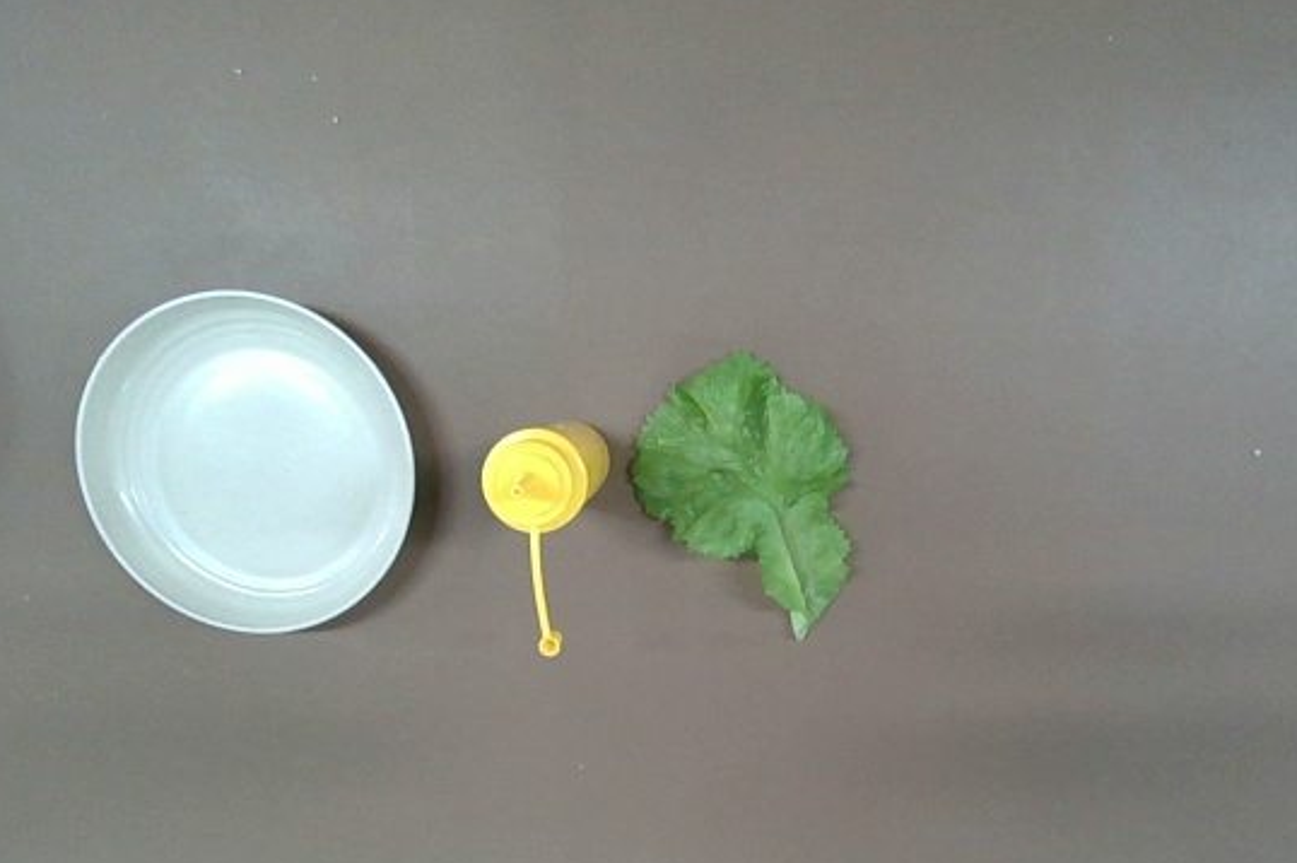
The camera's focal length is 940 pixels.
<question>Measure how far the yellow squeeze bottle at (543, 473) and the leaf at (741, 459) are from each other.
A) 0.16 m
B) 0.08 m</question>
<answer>A</answer>
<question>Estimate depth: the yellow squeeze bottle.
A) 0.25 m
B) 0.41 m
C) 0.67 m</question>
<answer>B</answer>
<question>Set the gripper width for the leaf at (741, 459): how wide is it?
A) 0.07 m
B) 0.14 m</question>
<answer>B</answer>
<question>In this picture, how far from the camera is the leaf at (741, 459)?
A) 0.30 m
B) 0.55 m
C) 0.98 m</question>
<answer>B</answer>
